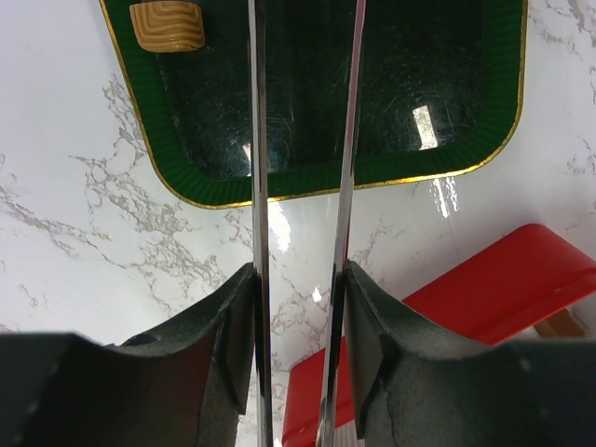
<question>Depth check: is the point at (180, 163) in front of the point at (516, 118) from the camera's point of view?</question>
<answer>no</answer>
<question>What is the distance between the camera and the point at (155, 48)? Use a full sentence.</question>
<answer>As far as I can tell, the point at (155, 48) is 16.6 cm from the camera.</answer>
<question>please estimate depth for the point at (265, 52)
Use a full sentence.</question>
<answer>Measured from the camera, the point at (265, 52) is 18.3 cm away.</answer>
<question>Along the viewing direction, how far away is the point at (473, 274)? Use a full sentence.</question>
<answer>In camera coordinates, the point at (473, 274) has a depth of 21.2 cm.</answer>
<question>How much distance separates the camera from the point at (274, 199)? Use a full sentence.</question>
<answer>The z-distance from the camera to the point at (274, 199) is 19.0 cm.</answer>
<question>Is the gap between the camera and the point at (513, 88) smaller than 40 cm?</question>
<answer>yes</answer>
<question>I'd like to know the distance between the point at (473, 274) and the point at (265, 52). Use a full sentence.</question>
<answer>The 3D distance between the point at (473, 274) and the point at (265, 52) comes to 16.8 cm.</answer>
